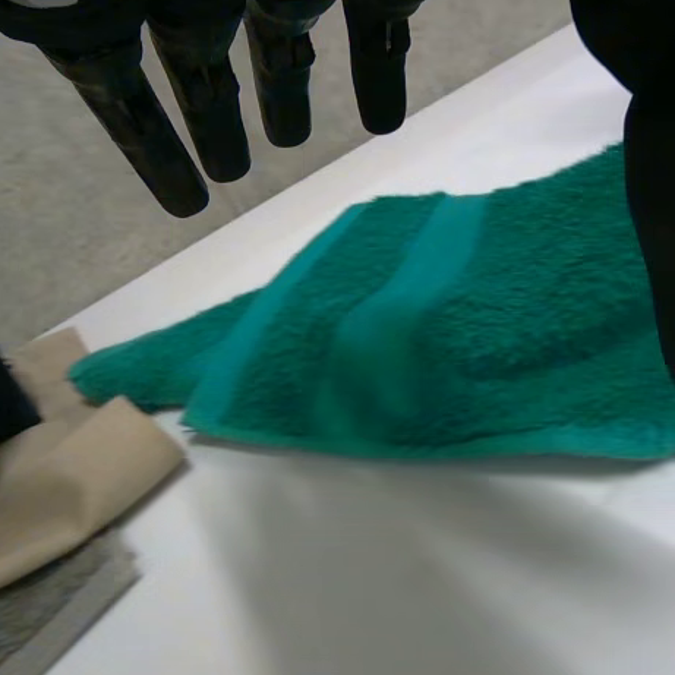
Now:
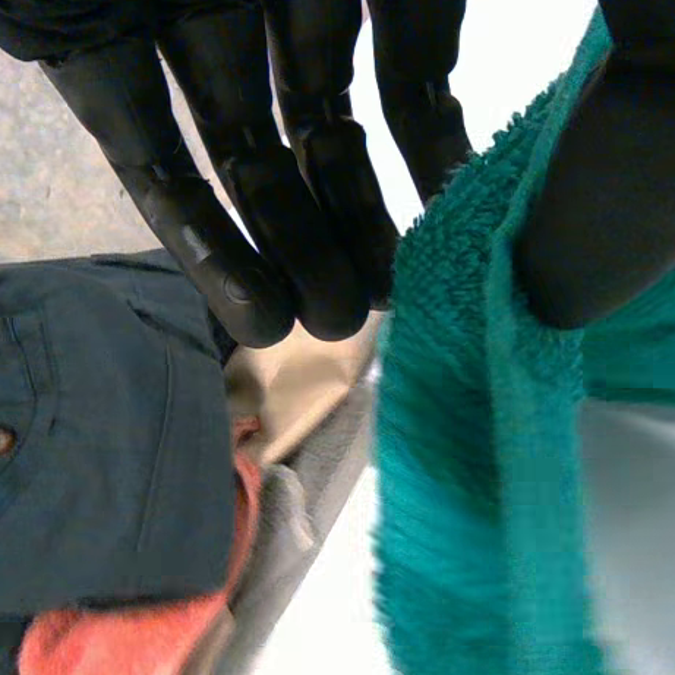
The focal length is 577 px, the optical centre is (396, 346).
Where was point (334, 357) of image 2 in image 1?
[83, 490]
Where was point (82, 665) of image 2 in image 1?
out of view
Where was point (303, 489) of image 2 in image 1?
out of view
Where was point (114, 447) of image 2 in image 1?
out of view
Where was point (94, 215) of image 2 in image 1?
out of view
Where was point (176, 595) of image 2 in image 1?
out of view
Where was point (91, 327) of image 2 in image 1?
out of view
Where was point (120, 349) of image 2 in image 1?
out of view
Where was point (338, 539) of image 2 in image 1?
out of view
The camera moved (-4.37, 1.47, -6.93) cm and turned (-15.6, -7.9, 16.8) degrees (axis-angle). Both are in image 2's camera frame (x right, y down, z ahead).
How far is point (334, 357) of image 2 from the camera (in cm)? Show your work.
Match in image 1: (83, 490)
Lens distortion: small
With the camera's turn undone = (83, 490) rotated by (15.6, 7.9, -16.8) degrees = (217, 393)
Disparity in x = 217 - 334 = -117 px
Pixels from centre = 217 - 396 = -179 px
Depth = (focal length * move right - pixels from centre * move ahead) / disparity = (577 * (-4.37) - (-179) * (-6.93)) / (-117) = (-2521.49 - 1240.47) / (-117) = -3761.96 / (-117) = 32.2 cm
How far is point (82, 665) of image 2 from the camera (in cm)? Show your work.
Match in image 1: out of view, so can't triangulate
Estimated depth ≈ 22.5 cm
